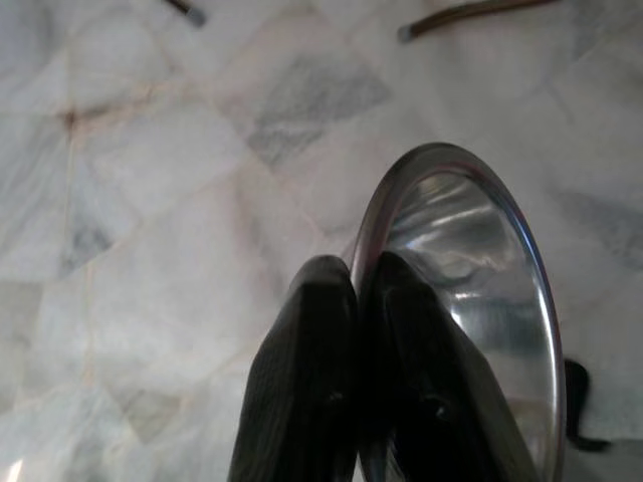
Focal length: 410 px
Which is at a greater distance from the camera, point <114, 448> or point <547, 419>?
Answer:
point <114, 448>
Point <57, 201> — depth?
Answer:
31.2 inches
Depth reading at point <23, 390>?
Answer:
29.3 inches
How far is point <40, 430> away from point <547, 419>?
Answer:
34.2 inches
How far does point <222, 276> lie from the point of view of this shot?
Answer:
28.2 inches
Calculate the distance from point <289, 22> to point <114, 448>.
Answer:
33.0 inches
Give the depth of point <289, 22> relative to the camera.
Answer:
30.9 inches
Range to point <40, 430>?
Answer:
28.7 inches
